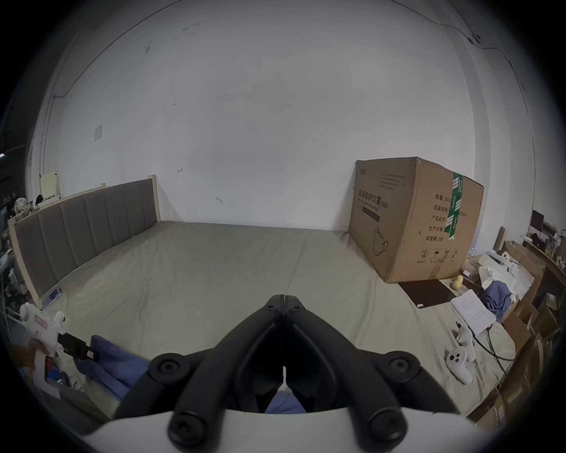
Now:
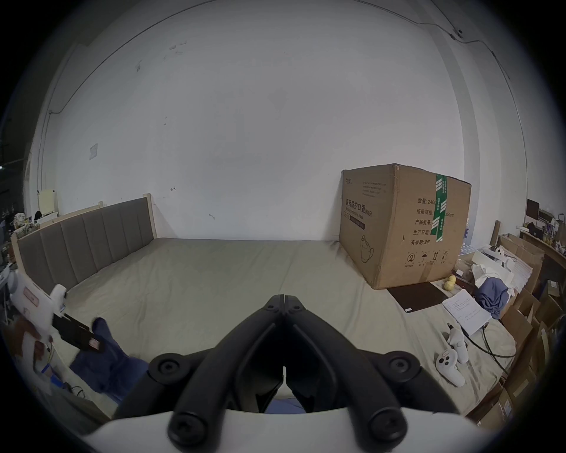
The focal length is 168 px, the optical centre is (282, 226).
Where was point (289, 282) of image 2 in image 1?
[301, 271]
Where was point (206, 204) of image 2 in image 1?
[214, 187]
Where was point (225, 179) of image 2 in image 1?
[236, 162]
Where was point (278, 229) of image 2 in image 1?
[287, 216]
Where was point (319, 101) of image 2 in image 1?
[337, 88]
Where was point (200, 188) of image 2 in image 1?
[208, 170]
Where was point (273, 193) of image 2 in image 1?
[284, 179]
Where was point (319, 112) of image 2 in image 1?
[336, 100]
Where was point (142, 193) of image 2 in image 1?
[147, 174]
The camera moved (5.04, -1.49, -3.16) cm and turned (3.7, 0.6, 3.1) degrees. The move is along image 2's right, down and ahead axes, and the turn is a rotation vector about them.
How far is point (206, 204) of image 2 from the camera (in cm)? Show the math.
Same point in image 1: (214, 187)
Lens distortion: too large to triangulate
Estimated depth ≈ 114.1 cm
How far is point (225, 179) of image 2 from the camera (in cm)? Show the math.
Same point in image 1: (236, 162)
Lens distortion: small
With the camera's turn undone = (236, 162) rotated by (-3.7, -0.6, -3.1) degrees = (232, 177)
Parallax in x = 232 − 225 = 7 px, too small to triangulate
Estimated depth ≈ 109.2 cm
